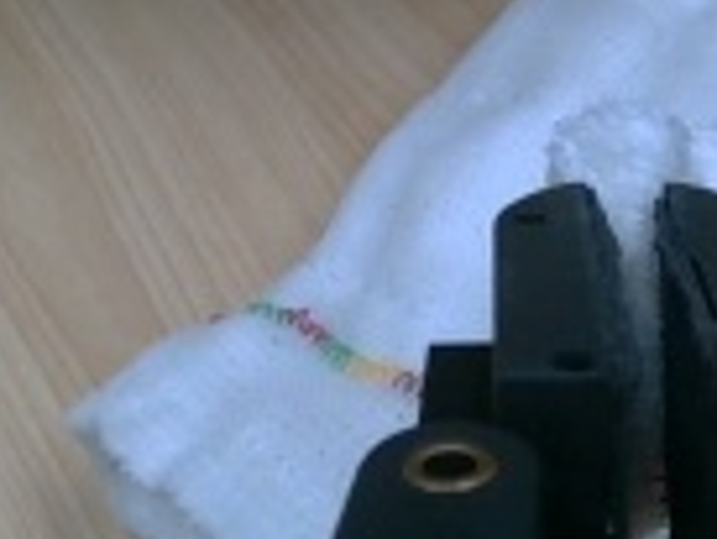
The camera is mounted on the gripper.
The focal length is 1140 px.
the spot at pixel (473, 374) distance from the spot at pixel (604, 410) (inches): 0.6
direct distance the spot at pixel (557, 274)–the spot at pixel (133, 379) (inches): 4.6
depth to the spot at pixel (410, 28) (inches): 9.5
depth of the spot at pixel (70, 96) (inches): 9.0
